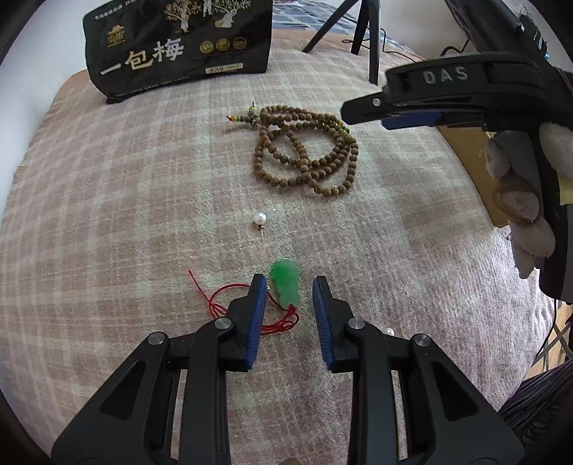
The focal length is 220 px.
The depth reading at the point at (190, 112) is 7 inches.
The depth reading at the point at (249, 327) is 3 inches.
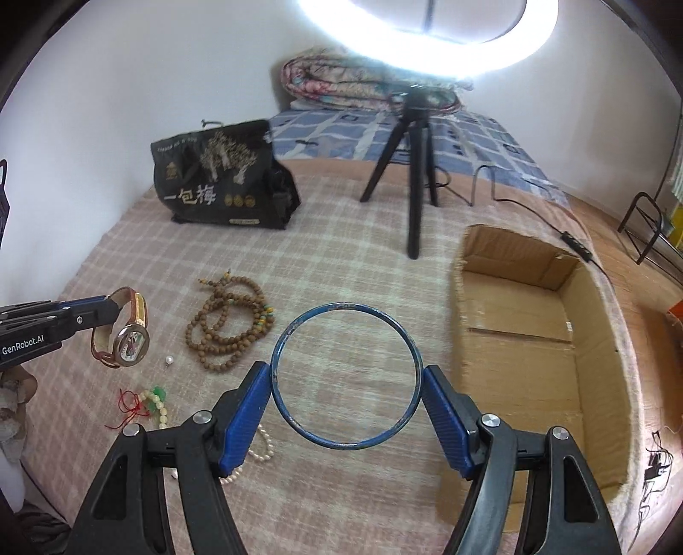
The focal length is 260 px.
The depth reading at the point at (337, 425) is 7 inches.
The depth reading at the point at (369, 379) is 8 inches.
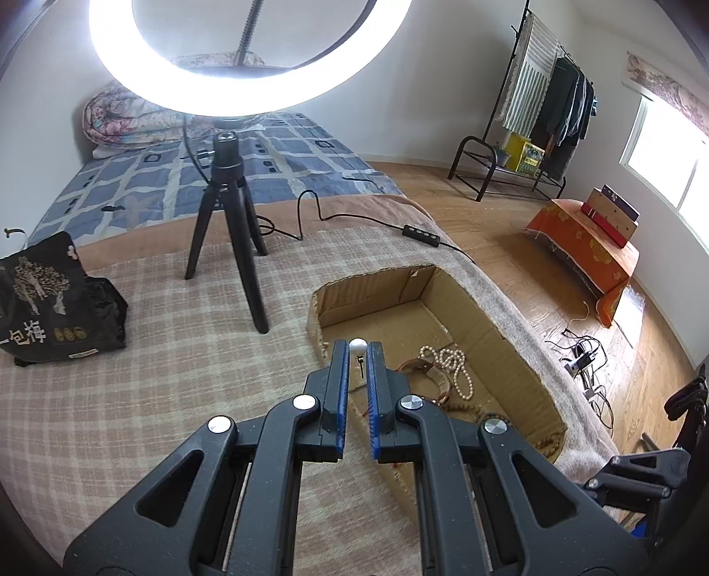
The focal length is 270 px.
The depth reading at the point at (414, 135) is 67 inches.
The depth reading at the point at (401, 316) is 13 inches.
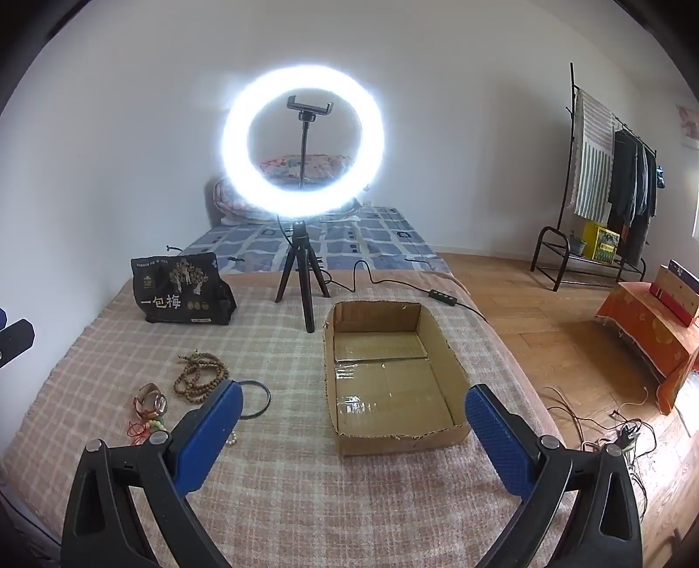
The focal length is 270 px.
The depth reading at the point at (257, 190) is 16 inches.
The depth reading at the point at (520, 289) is 56 inches.
